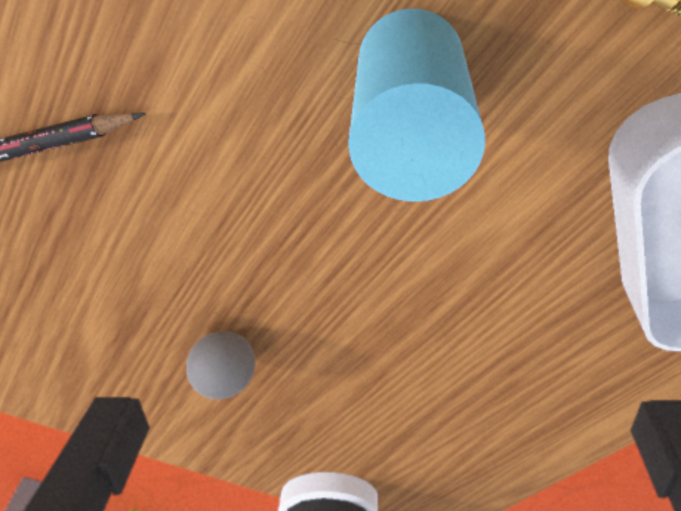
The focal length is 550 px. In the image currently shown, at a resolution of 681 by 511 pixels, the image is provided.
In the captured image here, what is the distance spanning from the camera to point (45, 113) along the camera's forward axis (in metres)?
0.277

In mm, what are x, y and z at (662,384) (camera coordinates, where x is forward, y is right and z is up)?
(390, 236, -94)

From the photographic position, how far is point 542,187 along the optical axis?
28.3 cm

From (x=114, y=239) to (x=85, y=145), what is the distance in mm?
62

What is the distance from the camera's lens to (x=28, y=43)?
253 mm

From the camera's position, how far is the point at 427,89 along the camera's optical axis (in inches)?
6.85

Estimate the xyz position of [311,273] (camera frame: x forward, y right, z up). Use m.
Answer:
(0.338, -0.017, -0.010)

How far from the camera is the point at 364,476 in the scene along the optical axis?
19.91 inches

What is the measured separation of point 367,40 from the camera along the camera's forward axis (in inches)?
8.89

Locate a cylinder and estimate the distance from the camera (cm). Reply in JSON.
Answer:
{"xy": [415, 108], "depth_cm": 17.9}

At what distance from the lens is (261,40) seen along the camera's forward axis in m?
0.242

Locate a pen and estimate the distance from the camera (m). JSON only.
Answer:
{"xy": [19, 145], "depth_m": 0.278}

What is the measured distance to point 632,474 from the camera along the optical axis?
6.038ft

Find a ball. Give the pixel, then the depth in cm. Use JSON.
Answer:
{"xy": [221, 365], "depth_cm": 34.9}
